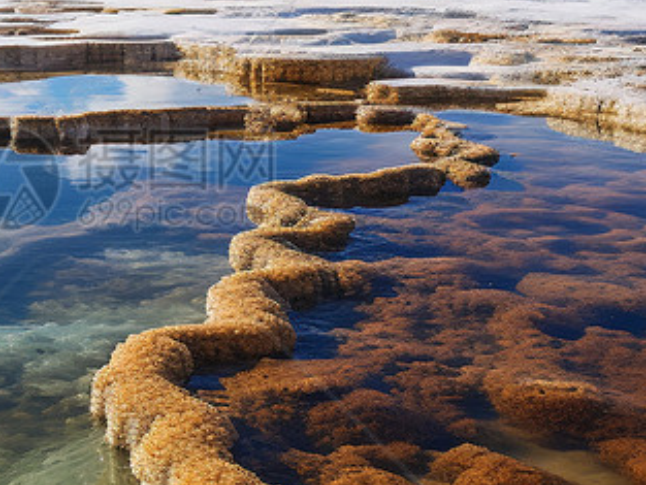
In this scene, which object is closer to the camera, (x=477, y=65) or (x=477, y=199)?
(x=477, y=199)

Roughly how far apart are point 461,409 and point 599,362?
1204 mm

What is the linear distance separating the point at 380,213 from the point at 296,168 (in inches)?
86.8

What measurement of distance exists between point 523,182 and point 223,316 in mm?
5665

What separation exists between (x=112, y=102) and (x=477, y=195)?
21.9 ft

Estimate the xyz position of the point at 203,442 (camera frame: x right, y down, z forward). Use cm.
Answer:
(-60, 98, 430)

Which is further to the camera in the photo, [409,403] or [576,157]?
[576,157]

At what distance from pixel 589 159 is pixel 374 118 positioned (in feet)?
10.7

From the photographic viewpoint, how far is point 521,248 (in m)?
8.16

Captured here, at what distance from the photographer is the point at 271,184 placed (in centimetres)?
925

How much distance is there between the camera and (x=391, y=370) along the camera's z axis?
5576mm

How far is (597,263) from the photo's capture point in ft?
26.1

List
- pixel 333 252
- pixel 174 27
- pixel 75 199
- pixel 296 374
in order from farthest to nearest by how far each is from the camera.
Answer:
pixel 174 27
pixel 75 199
pixel 333 252
pixel 296 374

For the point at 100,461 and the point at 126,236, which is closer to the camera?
the point at 100,461

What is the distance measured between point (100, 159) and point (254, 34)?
10.1 metres

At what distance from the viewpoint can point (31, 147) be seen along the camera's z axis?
11.2 metres

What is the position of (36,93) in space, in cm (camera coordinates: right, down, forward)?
(-511, -267, 1469)

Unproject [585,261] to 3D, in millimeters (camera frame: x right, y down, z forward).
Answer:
(2099, 127, 7991)

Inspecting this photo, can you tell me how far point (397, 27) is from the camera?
22.2m

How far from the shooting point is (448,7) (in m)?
29.5

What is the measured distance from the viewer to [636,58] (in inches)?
693

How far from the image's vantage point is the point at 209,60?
59.3ft

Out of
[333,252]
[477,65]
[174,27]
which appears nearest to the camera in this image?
[333,252]
